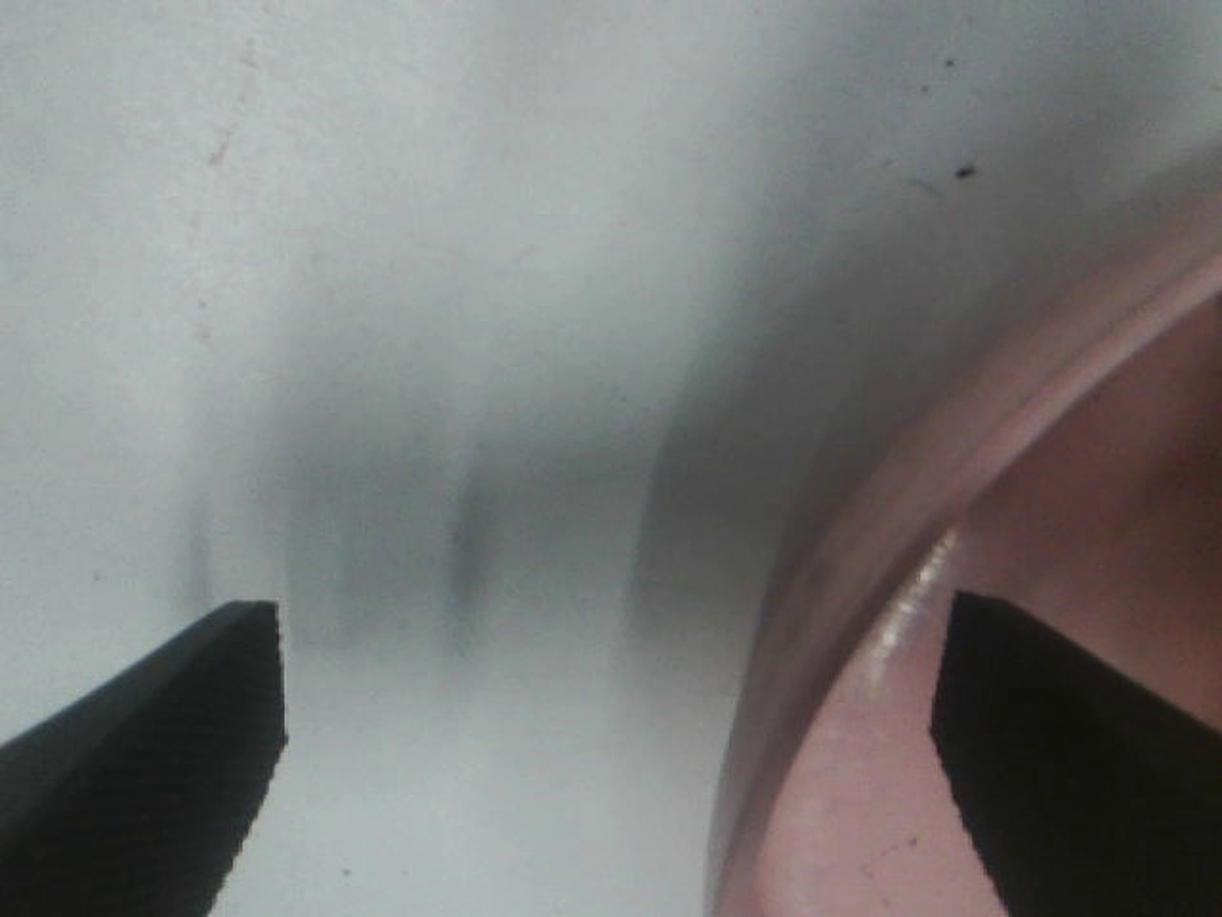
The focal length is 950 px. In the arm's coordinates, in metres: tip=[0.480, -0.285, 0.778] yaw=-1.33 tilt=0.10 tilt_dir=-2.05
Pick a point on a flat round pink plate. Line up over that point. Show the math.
Flat round pink plate: at (869, 575)
Going straight down, the gripper lands at: (600, 582)
Gap right in the image ≈ 0.038 m
Gap up in the image ≈ 0.002 m
Image right, in the arm's axes = (cos(yaw), sin(yaw)) = (cos(-1.33), sin(-1.33)) = (0.238, -0.971)
Image up, in the arm's axes = (-sin(yaw), cos(yaw)) = (0.971, 0.238)
Move = gap right * image right + gap up * image up = 0.038 * (0.238, -0.971) + 0.002 * (0.971, 0.238) = (0.011, -0.036) m
New position = tip + move = (0.480, -0.285) + (0.011, -0.036) = (0.491, -0.321) m
Distance to move = sqrt(0.011^2 + (-0.036)^2) = 0.038 m
Already lined up (within 0.02 m)? 0.038 >= 0.02, so no
